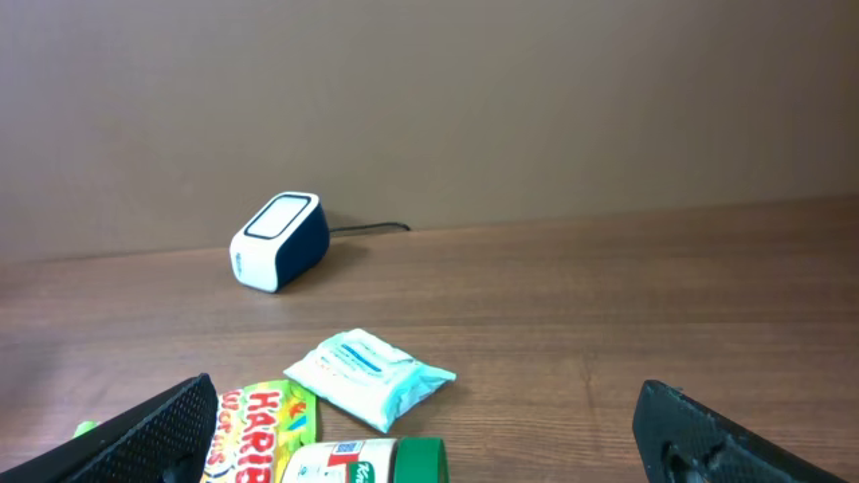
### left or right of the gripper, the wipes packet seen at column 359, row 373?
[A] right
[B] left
[B] left

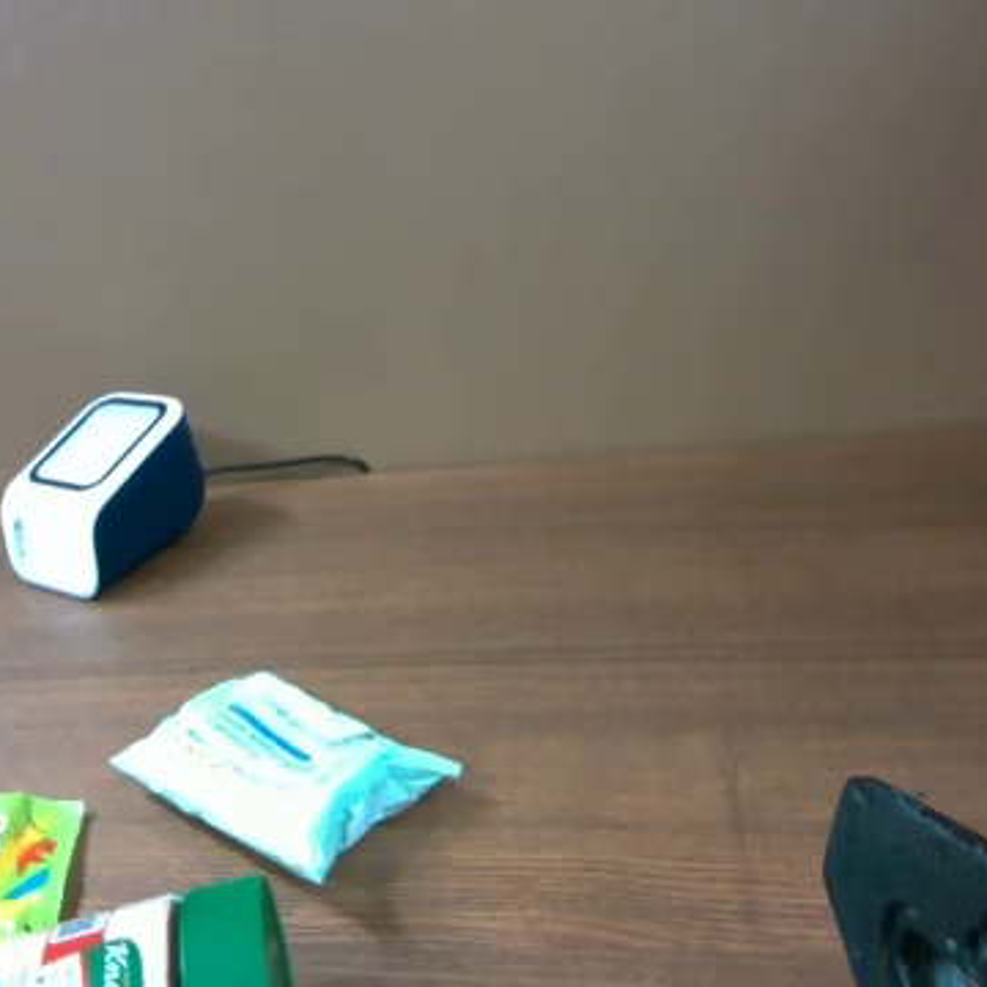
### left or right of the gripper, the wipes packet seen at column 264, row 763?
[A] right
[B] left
[B] left

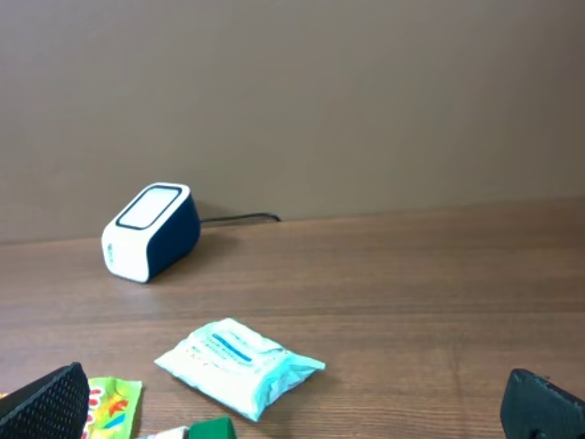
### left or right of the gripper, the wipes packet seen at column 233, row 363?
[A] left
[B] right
[A] left

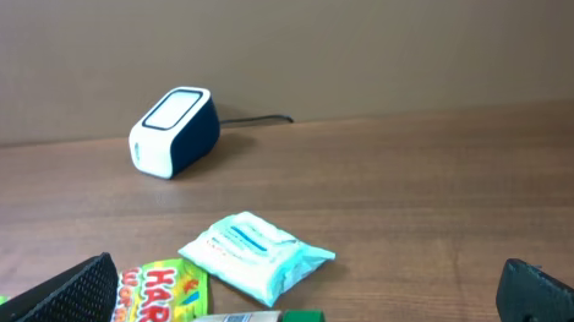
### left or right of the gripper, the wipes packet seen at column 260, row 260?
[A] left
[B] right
[A] left

